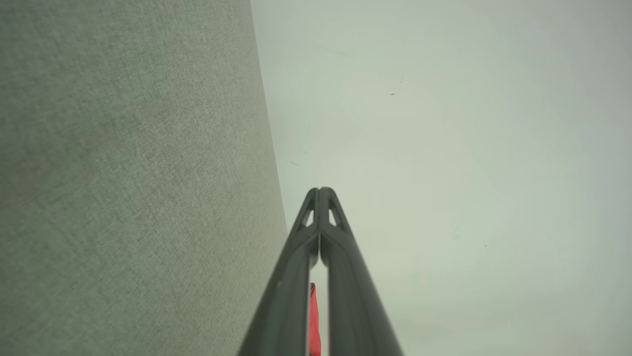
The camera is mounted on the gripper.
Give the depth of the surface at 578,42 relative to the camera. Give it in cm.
About 43.2 cm
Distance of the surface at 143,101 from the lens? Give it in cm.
About 16.6 cm
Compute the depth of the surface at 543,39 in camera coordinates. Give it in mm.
About 441 mm
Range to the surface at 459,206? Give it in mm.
About 605 mm
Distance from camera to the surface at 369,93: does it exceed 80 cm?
No
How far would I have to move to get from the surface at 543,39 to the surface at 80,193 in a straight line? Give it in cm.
About 71.6 cm
